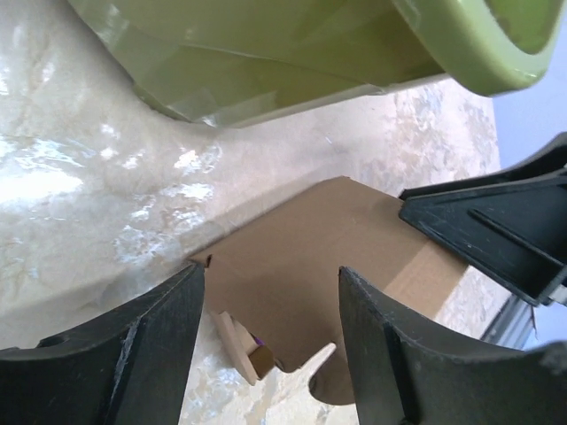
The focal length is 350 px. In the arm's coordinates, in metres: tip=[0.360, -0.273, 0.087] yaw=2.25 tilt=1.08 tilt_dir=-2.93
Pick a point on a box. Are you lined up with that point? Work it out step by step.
Box: at (272, 272)
Where the gripper would land if it went straight down: (213, 265)
Error right in the picture ≈ 0.021 m
Error up in the picture ≈ -0.003 m
Picture right, in the arm's axes = (cos(yaw), sin(yaw)) = (cos(2.25), sin(2.25)) = (-0.628, 0.778)
Picture up, in the arm's axes = (-sin(yaw), cos(yaw)) = (-0.778, -0.628)
Move = error right × picture right + error up × picture up = 0.021 × (-0.628, 0.778) + (-0.003) × (-0.778, -0.628) = (-0.011, 0.018) m
Goal = tip + move = (0.360, -0.273) + (-0.011, 0.018) = (0.349, -0.255) m
Distance to move = √((-0.011)² + 0.018²) = 0.021 m
Lined up (within 0.02 m)? 0.021 ≥ 0.02, so no
